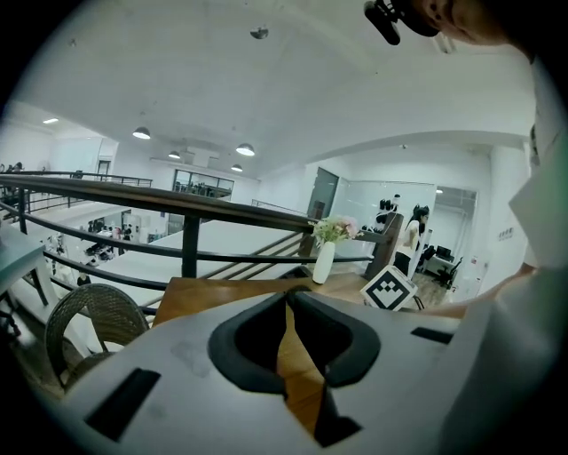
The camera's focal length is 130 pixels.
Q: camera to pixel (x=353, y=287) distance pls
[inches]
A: Estimated at 25.2 inches.
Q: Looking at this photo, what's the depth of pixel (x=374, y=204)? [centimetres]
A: 306.2 centimetres.
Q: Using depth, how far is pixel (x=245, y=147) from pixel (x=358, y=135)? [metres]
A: My estimate is 2.683 metres.
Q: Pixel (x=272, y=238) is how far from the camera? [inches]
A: That's 85.4 inches.
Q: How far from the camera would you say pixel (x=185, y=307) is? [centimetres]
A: Pixel (x=185, y=307) sits about 28.5 centimetres away.
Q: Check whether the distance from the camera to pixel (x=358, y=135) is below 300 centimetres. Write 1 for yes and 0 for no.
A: 1
